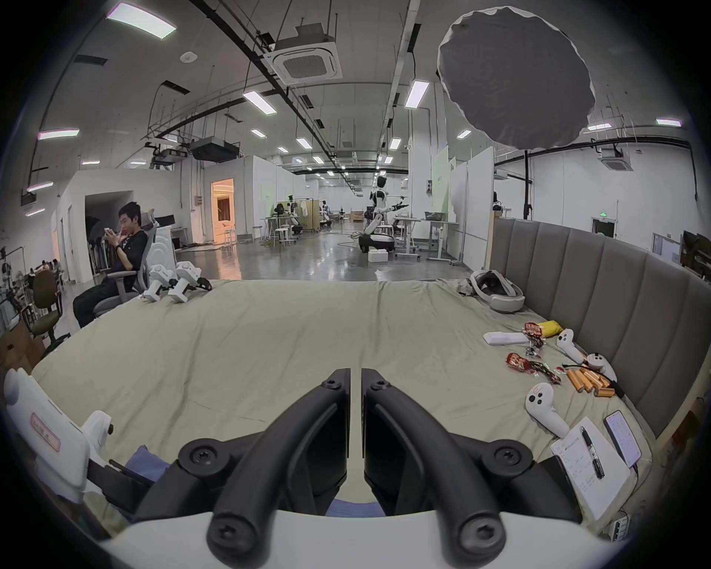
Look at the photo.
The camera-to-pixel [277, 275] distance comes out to 3054 millimeters.
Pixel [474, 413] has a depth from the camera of 299 millimeters.
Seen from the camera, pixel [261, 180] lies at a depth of 6223 millimeters.
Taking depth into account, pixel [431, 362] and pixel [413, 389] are 103 millimeters apart.
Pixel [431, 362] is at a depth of 451 millimeters.
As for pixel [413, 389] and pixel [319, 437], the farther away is pixel [413, 389].
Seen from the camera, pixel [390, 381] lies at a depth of 399 millimeters.
